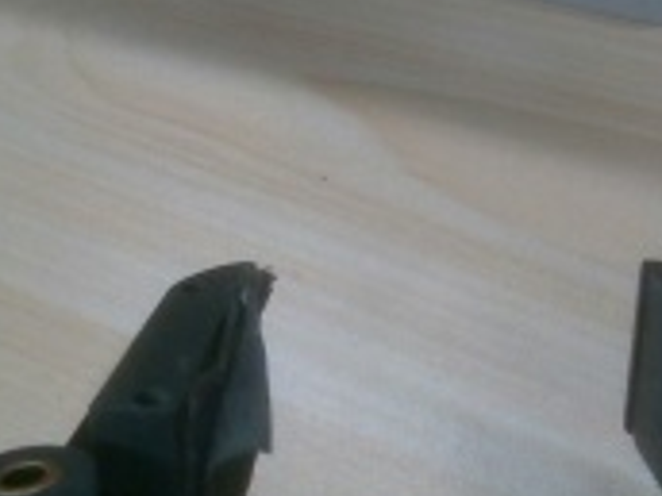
### Depth reading at point (467, 490) in cm?
13.1

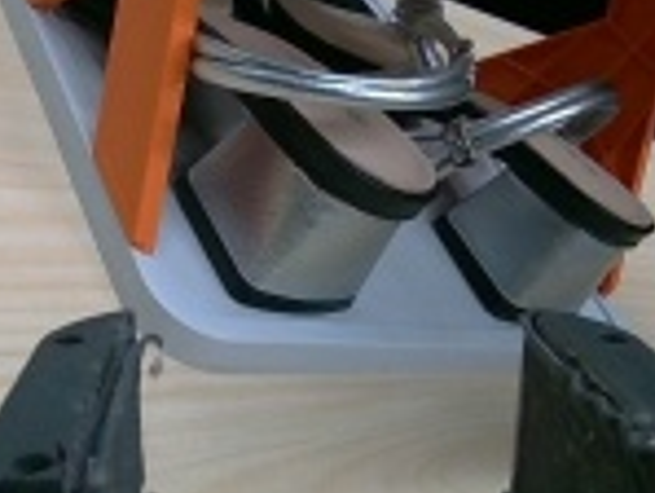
### Depth reading at point (81, 349) in cm?
9.1

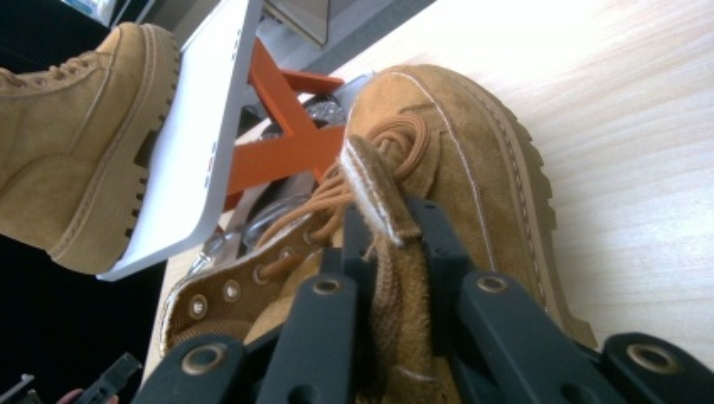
### Depth reading at point (182, 86) in cm?
37.3

